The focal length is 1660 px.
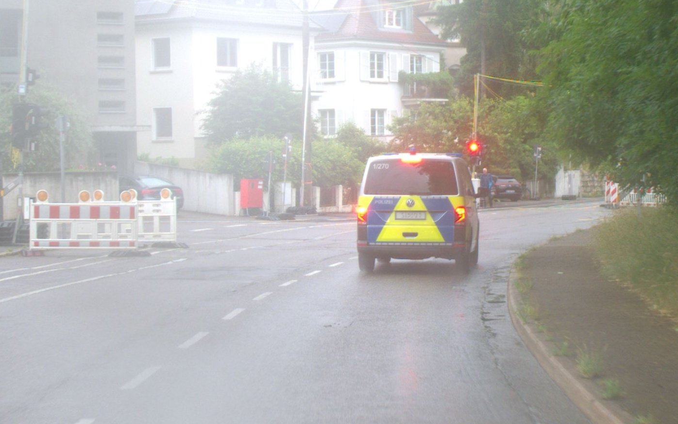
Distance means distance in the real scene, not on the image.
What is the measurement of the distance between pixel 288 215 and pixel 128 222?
71.3ft

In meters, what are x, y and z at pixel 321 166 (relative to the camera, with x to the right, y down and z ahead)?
(-0.63, -1.66, 60.75)

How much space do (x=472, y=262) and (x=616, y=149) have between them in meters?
6.59

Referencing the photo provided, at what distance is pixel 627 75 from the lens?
18.7 m

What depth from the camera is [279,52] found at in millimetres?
75022

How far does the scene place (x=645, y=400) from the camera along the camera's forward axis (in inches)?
429

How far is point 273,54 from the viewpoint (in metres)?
74.8

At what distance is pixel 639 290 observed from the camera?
21.4 m

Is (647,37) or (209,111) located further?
(209,111)

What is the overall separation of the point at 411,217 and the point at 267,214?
95.3ft

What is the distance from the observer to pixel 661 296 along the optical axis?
1995 cm

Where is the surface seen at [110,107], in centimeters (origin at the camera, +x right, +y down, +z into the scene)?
(-849, -385, 6183)

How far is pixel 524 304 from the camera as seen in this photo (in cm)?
1988

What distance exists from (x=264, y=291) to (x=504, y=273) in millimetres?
5564

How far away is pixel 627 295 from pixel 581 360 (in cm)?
749

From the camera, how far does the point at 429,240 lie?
26388 millimetres

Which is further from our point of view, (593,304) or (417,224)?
(417,224)

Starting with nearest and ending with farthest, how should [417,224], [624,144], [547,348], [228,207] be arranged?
[547,348], [624,144], [417,224], [228,207]

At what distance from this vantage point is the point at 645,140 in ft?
55.1

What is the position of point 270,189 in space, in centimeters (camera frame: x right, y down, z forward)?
(-235, -78, 5677)

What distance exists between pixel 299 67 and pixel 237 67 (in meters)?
3.50

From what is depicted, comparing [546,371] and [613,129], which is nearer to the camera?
[546,371]

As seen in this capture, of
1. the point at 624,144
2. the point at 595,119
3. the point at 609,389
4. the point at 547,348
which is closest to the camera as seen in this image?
the point at 609,389
